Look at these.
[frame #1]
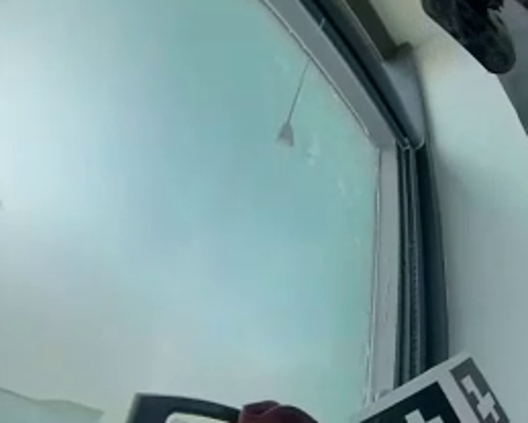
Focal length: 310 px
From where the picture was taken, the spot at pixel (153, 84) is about 13 inches away.
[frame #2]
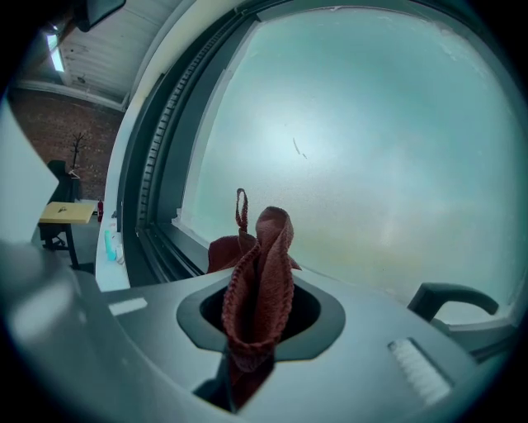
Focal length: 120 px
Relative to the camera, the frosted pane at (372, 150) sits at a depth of 4 inches.
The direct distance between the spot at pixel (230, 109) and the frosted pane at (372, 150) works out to 9 inches.
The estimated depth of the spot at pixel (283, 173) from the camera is 5 inches.
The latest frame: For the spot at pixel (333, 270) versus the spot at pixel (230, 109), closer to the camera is the spot at pixel (333, 270).
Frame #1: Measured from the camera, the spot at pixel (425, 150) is 30 inches away.
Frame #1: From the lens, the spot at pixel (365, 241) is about 23 inches away.
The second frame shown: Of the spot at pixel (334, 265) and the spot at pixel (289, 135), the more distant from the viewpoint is the spot at pixel (289, 135).
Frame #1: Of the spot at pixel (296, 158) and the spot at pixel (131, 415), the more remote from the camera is the spot at pixel (296, 158).
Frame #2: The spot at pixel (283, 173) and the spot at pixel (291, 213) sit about 2 inches from each other.
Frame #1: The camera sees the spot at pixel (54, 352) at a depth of 7 inches.
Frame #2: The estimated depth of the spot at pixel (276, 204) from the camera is 6 inches.
